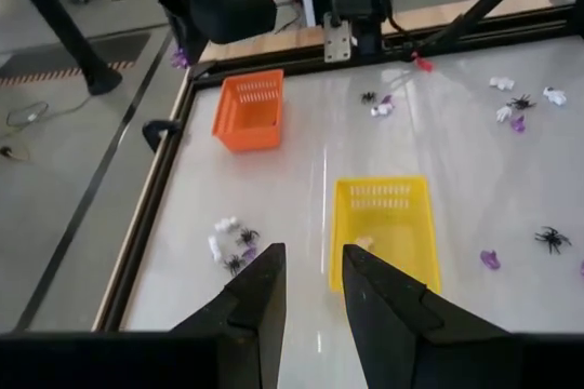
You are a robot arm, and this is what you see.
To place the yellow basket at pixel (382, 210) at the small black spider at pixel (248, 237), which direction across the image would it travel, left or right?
left
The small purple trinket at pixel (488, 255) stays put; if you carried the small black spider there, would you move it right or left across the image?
right
